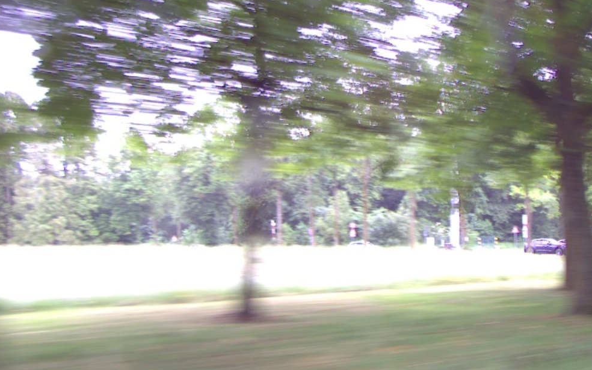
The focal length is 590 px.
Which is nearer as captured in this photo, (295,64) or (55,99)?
(295,64)

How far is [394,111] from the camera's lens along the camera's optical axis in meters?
15.2

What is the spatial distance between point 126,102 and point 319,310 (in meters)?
7.09

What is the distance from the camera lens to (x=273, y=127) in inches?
651

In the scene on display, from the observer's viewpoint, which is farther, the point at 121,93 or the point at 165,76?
the point at 165,76

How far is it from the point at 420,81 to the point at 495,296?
5.61m

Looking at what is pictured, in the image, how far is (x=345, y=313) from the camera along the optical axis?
11086 mm

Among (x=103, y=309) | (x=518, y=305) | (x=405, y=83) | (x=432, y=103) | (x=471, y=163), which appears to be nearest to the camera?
(x=518, y=305)

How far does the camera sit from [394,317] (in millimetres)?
10561

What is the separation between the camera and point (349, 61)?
6.12 metres

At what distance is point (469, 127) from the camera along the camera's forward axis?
17976mm

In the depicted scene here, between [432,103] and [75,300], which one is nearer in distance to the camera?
[432,103]

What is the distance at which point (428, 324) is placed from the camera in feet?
31.1

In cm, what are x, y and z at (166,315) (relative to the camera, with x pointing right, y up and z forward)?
(-245, -238, 1128)

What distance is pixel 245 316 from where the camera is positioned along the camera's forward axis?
447 inches

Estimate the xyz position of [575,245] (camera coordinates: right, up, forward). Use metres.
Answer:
(4.94, -1.03, 10.18)

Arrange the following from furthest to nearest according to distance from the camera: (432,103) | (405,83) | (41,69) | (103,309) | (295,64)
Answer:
(405,83) → (432,103) → (103,309) → (41,69) → (295,64)

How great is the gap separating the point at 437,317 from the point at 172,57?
6.46m

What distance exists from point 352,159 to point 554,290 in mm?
6362

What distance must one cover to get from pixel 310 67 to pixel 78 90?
6524 millimetres

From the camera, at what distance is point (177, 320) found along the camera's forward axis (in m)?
10.5

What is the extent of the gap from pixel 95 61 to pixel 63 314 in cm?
486

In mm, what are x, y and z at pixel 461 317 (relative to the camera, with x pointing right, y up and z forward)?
(2912, -2236, 10155)
